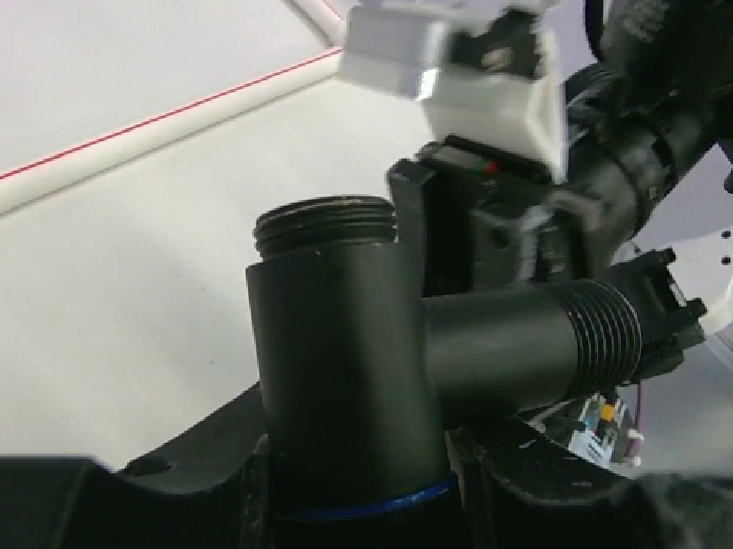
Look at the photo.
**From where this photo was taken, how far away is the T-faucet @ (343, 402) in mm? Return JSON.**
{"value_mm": 72}

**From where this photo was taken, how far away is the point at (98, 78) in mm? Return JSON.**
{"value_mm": 474}

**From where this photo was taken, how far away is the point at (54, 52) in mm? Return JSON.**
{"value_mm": 464}

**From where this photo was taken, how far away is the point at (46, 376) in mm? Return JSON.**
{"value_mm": 334}

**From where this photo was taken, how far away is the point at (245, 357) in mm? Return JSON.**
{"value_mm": 407}

